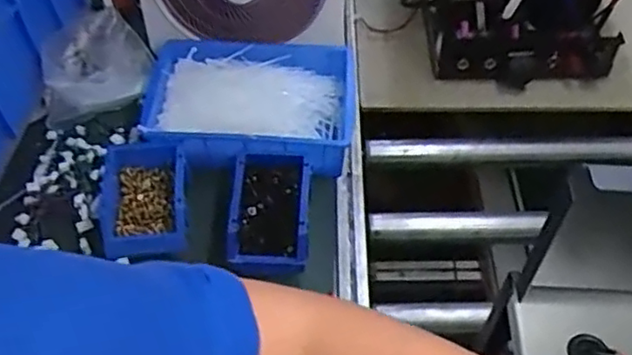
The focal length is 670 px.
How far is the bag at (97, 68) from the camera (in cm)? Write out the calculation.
Opposite edges: (90, 10), (89, 119)
True size ≈ 17.2 cm
Size in the image = √((90 - 89)² + (119 - 10)²) = 109 px
Distance = focal length · true size / size in the image = 670 · 17.2 / 109 = 105.7 cm
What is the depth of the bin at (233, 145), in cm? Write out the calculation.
Opposite edges: (143, 99), (354, 115)
True size ≈ 31.3 cm
Size in the image = √((354 - 143)² + (115 - 99)²) = 212 px
Distance = focal length · true size / size in the image = 670 · 31.3 / 212 = 98.9 cm
